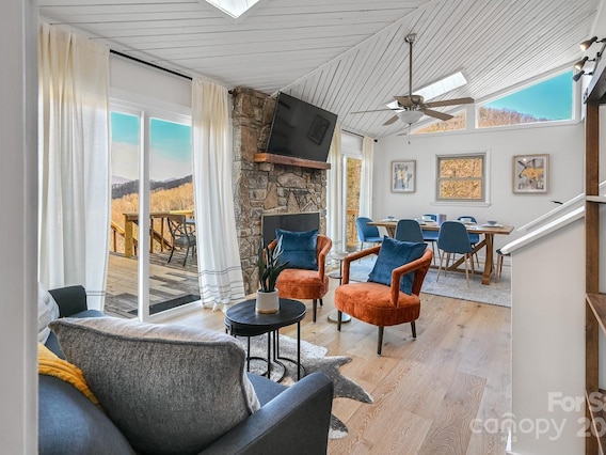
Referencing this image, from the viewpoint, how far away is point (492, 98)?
6.01m

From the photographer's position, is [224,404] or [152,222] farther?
[152,222]

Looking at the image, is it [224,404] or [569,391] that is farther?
[569,391]

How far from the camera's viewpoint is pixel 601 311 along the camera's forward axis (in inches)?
45.5

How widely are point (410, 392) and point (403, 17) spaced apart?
10.4 feet

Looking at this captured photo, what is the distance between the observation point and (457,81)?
5.30 metres

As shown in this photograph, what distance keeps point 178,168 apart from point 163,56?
102cm

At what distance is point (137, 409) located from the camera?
0.85m

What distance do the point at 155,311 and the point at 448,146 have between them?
5563 mm

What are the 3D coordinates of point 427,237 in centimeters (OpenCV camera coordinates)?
(204, 16, 566)

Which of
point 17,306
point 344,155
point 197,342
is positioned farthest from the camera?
point 344,155

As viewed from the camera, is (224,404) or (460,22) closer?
(224,404)

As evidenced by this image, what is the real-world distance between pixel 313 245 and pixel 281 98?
1766 millimetres

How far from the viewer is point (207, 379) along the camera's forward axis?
0.82m

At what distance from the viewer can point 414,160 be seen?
22.2ft

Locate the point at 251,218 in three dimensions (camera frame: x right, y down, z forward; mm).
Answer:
(-597, -107, 4114)

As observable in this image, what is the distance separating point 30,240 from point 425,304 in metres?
3.95

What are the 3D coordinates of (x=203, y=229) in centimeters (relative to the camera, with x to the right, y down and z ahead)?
(-101, 2, 361)

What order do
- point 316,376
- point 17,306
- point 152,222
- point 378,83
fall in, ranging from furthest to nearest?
1. point 378,83
2. point 152,222
3. point 316,376
4. point 17,306

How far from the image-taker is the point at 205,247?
3.64 m

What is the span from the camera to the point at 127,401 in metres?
0.85

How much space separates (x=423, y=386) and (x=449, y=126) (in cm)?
547

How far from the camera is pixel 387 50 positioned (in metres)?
3.93
